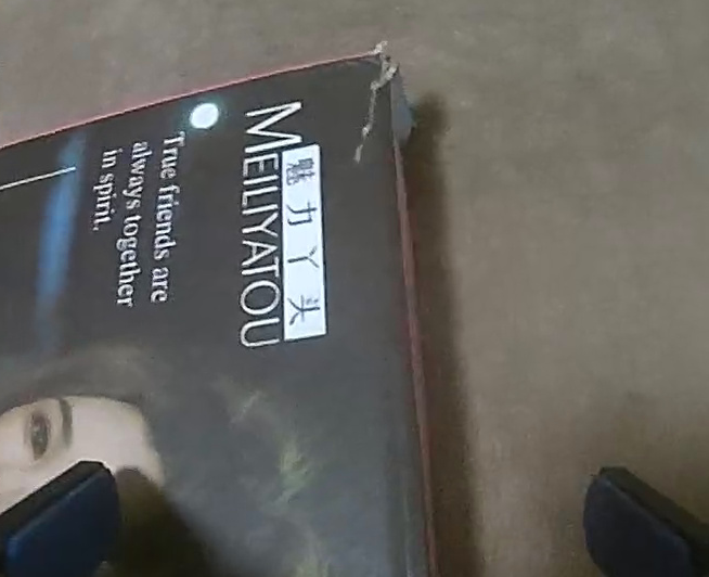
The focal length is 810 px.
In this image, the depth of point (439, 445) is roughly 0.168 metres.
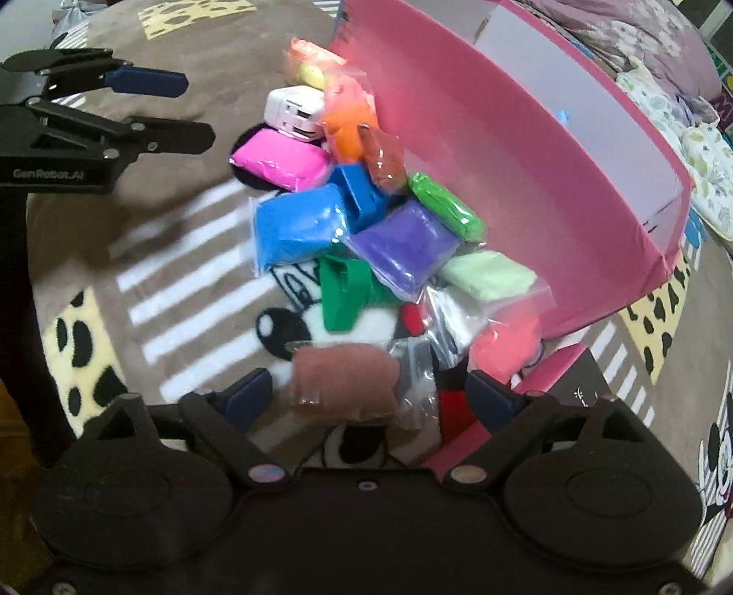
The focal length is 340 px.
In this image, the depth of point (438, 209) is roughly 0.180 metres.
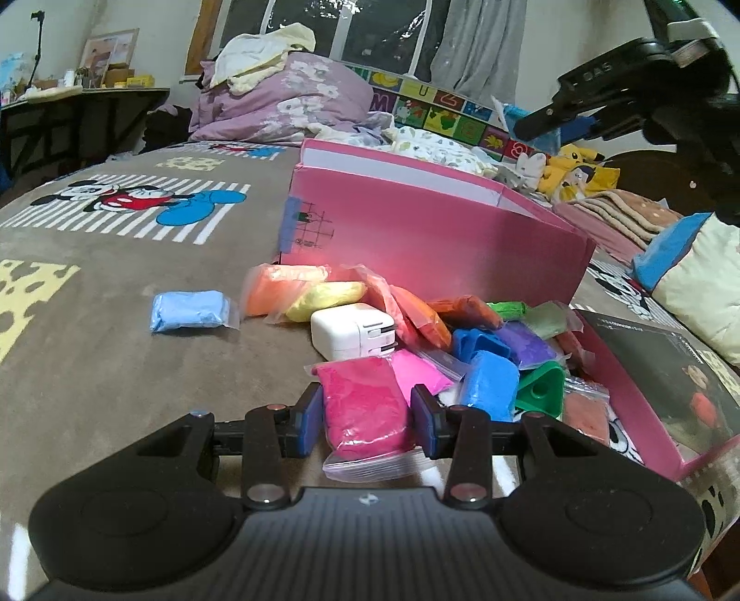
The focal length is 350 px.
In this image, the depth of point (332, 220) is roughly 0.231 metres.
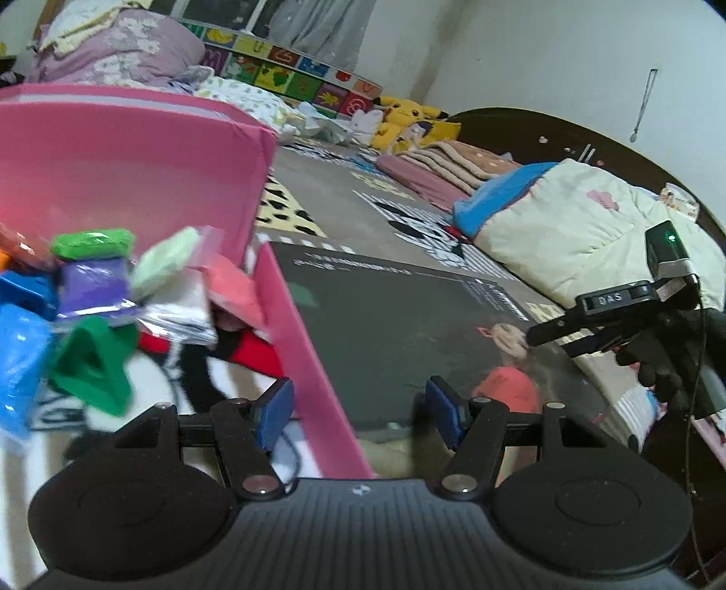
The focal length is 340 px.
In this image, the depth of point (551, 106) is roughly 1.162 metres.
